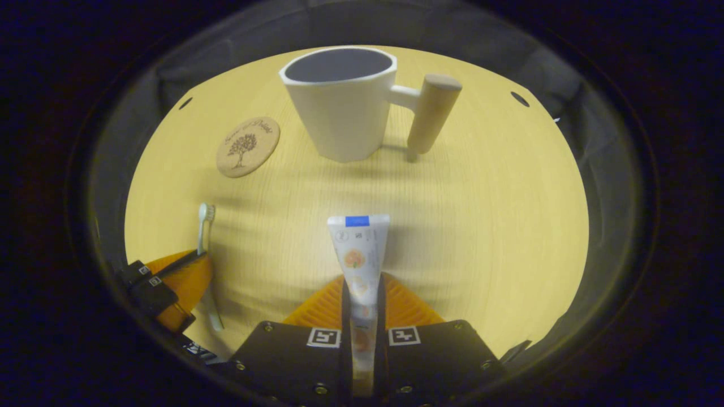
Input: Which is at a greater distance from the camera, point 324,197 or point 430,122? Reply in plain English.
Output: Probably point 324,197.
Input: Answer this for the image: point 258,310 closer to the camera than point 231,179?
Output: Yes.
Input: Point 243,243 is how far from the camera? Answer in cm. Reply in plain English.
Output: Approximately 13.7 cm.
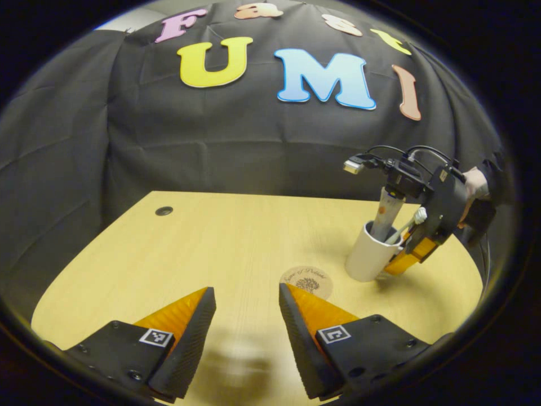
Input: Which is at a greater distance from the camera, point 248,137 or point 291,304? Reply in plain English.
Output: Probably point 248,137.
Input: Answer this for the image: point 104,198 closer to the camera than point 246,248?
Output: No.
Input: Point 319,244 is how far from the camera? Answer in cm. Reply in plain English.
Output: Approximately 40.1 cm.
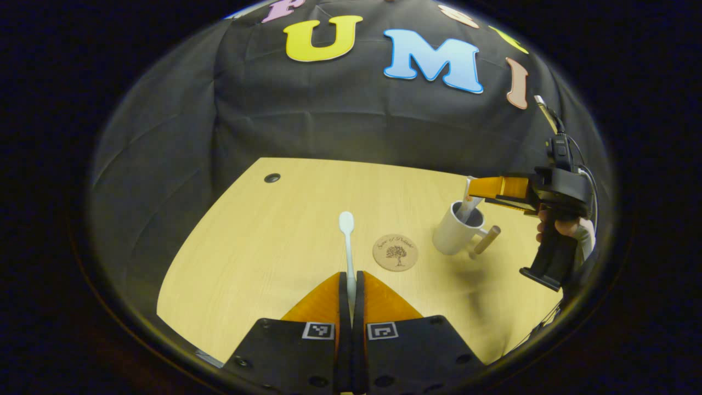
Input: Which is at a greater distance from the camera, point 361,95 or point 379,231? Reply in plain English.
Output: Probably point 361,95.
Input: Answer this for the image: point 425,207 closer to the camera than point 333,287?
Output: No.
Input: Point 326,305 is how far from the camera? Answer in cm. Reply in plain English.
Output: Approximately 8.6 cm.
